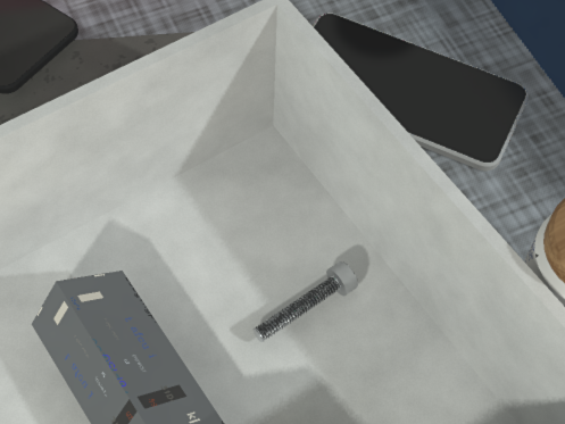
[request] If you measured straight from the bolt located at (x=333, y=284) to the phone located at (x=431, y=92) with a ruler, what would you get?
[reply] About 6.7 inches
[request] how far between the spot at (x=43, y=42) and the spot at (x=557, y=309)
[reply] About 16.0 inches
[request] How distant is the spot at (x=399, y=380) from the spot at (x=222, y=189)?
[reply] About 6.6 inches
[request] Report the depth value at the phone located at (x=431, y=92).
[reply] About 27.6 inches
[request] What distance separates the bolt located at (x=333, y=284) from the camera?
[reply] About 24.1 inches
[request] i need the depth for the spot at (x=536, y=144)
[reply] About 27.2 inches
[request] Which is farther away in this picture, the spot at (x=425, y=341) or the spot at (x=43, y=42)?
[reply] The spot at (x=43, y=42)
